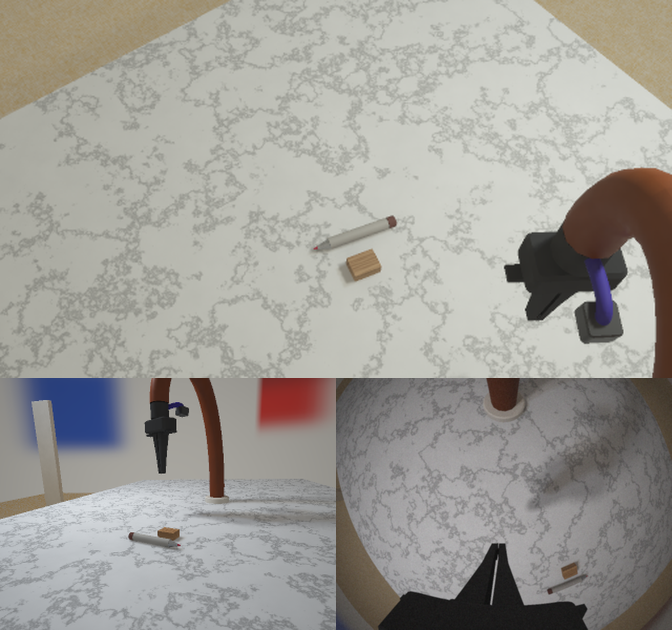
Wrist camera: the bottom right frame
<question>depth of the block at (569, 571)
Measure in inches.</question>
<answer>around 11.7 inches</answer>
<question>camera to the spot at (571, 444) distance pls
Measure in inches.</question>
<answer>around 10.8 inches</answer>
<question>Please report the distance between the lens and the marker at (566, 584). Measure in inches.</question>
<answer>around 12.1 inches</answer>
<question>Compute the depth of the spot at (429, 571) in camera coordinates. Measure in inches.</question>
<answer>around 12.6 inches</answer>
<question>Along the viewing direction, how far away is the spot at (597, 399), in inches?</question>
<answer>around 10.0 inches</answer>
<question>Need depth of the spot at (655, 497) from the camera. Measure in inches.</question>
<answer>around 11.2 inches</answer>
